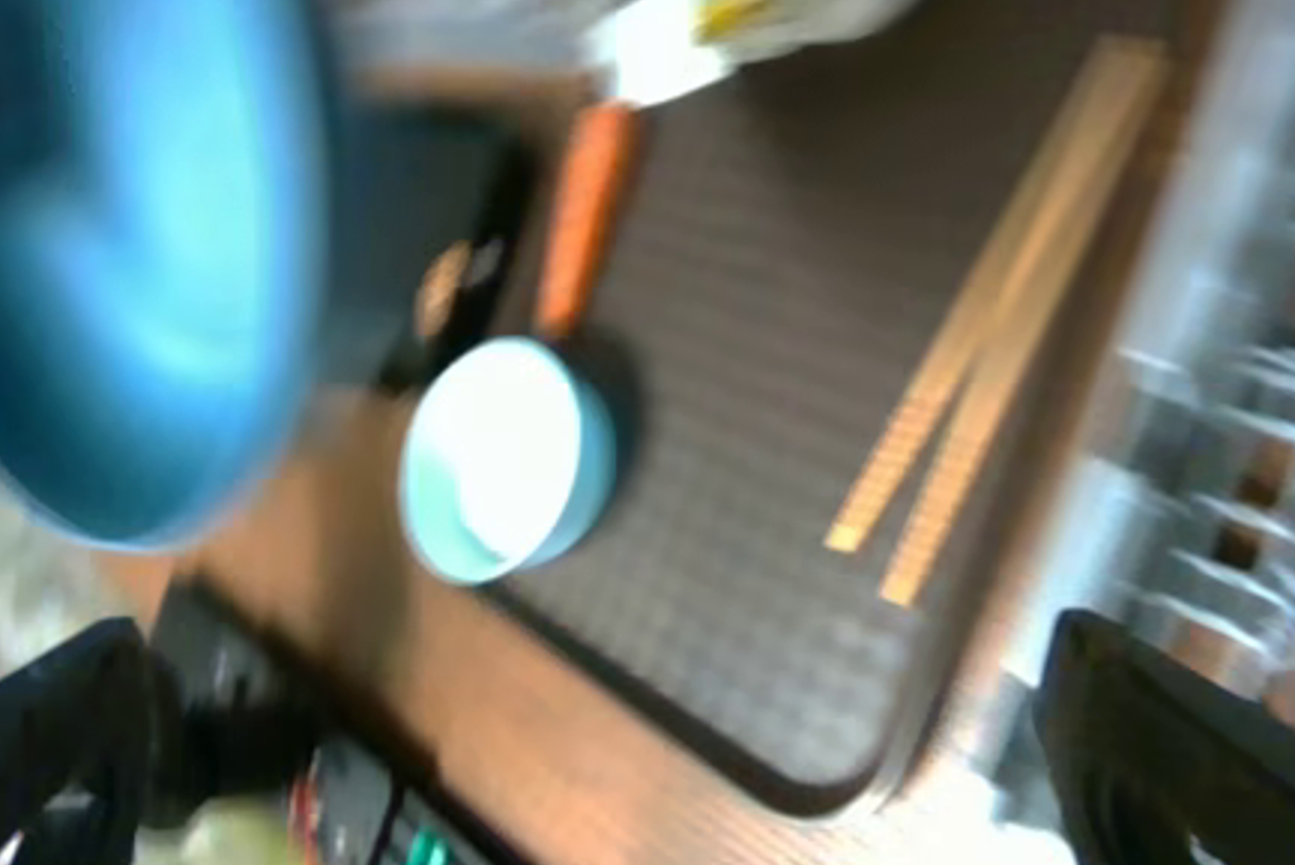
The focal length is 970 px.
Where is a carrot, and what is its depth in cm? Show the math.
Location: (593, 181)
Opposite edges: (554, 335), (612, 103)
Size in the image = sqrt((612 - 554)^2 + (335 - 103)^2) = 239 px
True size: about 13.1 cm
Depth = focal length * true size / size in the image = 970 * 13.1 / 239 = 53.2 cm
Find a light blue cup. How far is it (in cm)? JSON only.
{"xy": [506, 471], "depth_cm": 53.0}
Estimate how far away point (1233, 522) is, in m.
0.321
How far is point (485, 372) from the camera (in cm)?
52.4
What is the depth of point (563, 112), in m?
0.595
